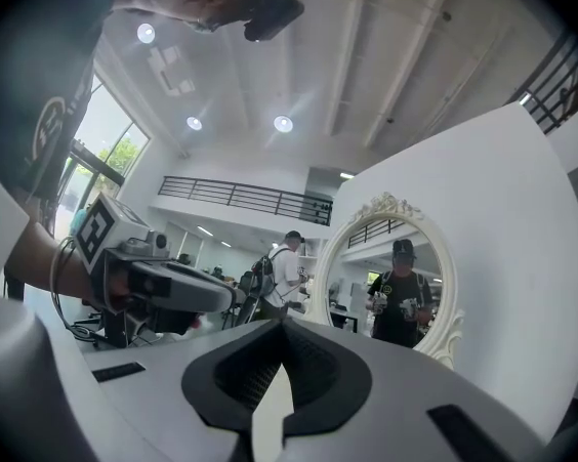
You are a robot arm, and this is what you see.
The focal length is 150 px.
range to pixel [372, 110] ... 10.4 ft.
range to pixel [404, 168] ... 3.6 ft.
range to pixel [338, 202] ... 10.5 ft.
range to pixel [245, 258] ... 17.2 ft.
